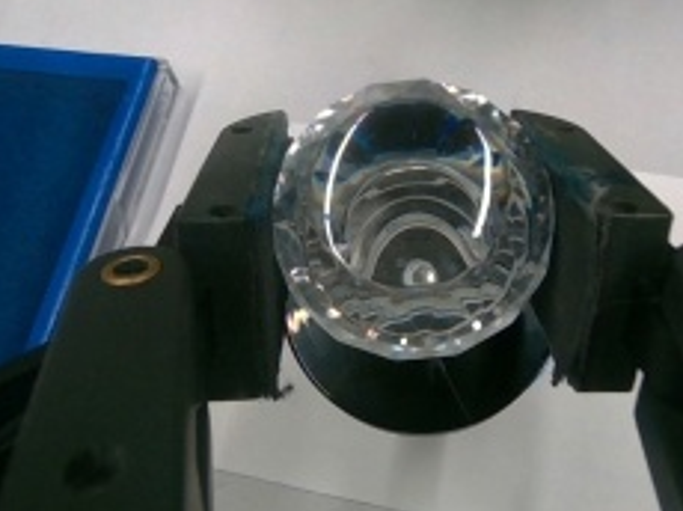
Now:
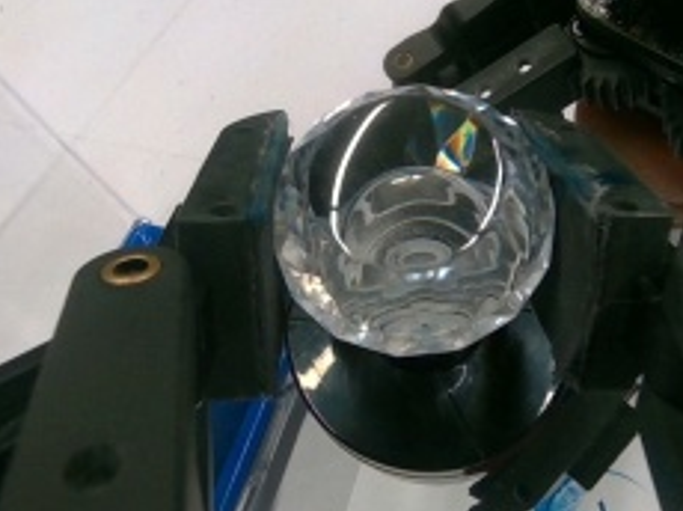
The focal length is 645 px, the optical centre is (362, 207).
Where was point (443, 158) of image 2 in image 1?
moved
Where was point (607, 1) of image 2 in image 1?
out of view
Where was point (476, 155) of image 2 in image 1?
moved
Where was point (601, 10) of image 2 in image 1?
out of view
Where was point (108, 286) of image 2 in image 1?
on the gripper
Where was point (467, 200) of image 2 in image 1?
moved
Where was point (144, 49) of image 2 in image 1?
out of view
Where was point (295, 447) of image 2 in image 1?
hidden
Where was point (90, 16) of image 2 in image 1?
out of view
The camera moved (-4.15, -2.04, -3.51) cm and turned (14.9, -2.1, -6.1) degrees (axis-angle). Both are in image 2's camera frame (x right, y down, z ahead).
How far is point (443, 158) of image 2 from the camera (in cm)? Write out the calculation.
In image 1: it moved, so can't triangulate
Depth ≈ 10.1 cm
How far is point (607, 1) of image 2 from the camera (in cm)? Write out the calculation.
In image 1: out of view, so can't triangulate
Depth ≈ 13.3 cm
